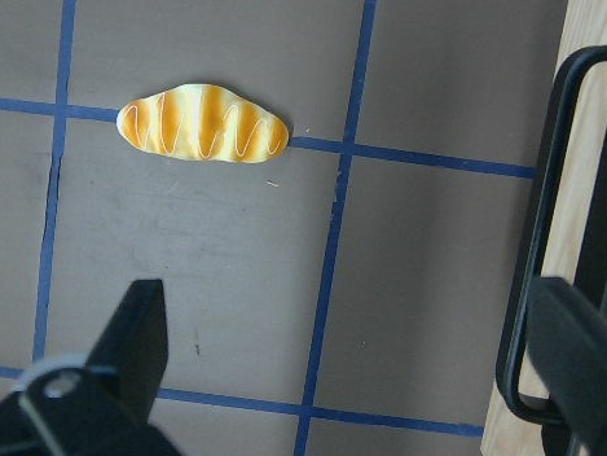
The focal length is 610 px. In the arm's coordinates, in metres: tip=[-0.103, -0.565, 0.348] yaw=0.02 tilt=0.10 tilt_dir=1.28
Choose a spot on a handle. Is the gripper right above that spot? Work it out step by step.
Handle: at (603, 210)
Spot straight below the gripper: (314, 141)
Offset right in the image ≈ 0.124 m
Offset up in the image ≈ -0.006 m
Image right, in the arm's axes = (cos(yaw), sin(yaw)) = (cos(0.02), sin(0.02)) = (1.000, 0.020)
Image up, in the arm's axes = (-sin(yaw), cos(yaw)) = (-0.020, 1.000)
Move = offset right · image right + offset up · image up = 0.124 · (1.000, 0.020) + (-0.006) · (-0.020, 1.000) = (0.124, -0.004) m
New position = tip + move = (-0.103, -0.565) + (0.124, -0.004) = (0.021, -0.569) m
Length of the move = √(0.124² + (-0.004)²) = 0.124 m
Lined up (within 0.02 m)? 0.124 ≥ 0.02, so no
